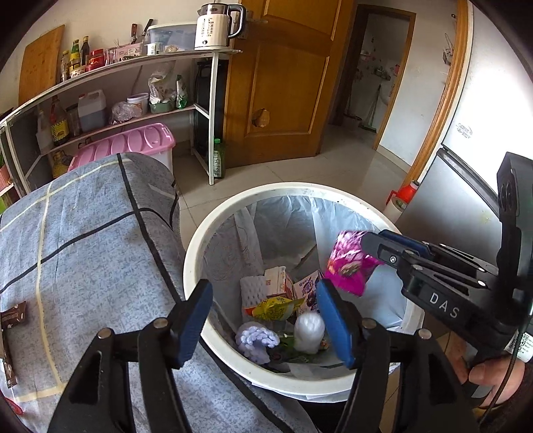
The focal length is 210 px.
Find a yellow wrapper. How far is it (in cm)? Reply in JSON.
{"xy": [273, 307], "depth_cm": 21.6}
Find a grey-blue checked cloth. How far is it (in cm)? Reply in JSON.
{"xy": [93, 240], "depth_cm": 16.9}
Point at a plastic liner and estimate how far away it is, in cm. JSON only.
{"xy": [336, 216], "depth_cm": 26.8}
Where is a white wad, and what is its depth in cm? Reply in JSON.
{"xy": [308, 331], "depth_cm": 18.5}
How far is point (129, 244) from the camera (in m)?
0.175
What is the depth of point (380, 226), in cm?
22.3
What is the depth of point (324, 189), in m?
0.258
